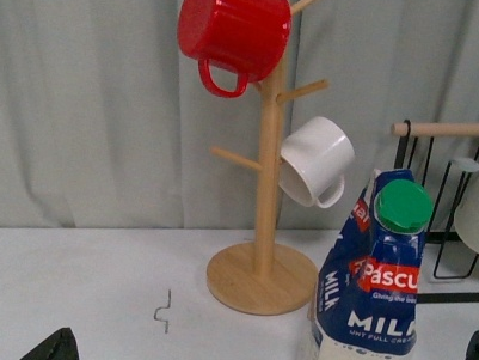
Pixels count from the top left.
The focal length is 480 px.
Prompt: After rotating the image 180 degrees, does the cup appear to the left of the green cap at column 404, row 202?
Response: no

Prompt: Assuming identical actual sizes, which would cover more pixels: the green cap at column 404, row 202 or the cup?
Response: the green cap

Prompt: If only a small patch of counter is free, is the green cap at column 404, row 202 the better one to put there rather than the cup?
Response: yes

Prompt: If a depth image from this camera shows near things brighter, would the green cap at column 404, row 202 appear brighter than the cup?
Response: yes

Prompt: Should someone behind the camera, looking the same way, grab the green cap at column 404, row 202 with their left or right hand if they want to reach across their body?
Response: left

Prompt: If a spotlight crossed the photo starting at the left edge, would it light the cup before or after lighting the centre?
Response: after

